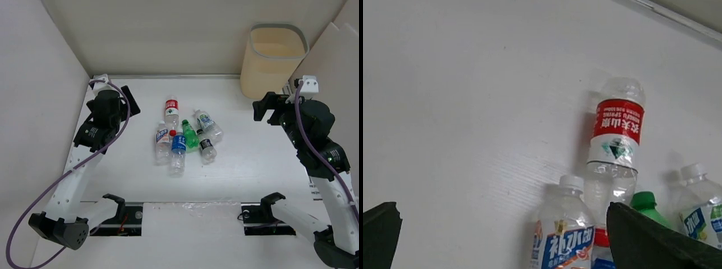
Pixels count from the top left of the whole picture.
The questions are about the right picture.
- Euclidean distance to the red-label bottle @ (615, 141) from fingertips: 32.5cm.
